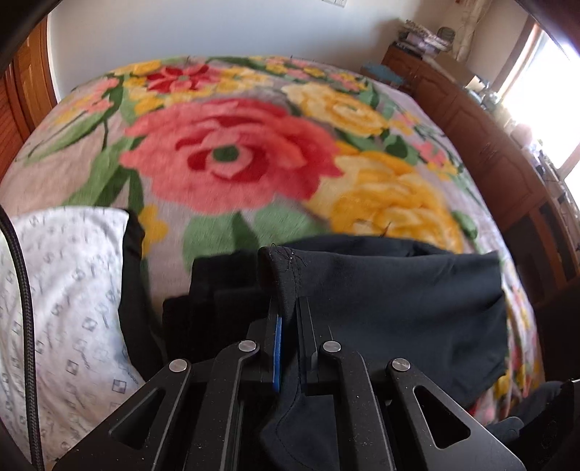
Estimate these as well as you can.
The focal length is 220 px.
The bed at pixel (236, 163) is at a depth of 0.30 m.
The camera sees the surface at (348, 303) at a depth of 0.17 m.
Comparing how far the surface at (331, 187) and the surface at (389, 85) are from the camera, the farther is the surface at (389, 85).
The surface at (451, 130) sits 0.93 m from the camera.
The estimated depth of the surface at (335, 311) from the camera is 0.16 m.
The real-world distance between the bed at pixel (236, 163) and the surface at (451, 130) is approximately 1.33 m.
The vector from the surface at (389, 85) to the surface at (331, 187) has a length of 1.28 m.
In this image, the depth of the surface at (239, 244) is roughly 0.25 m.
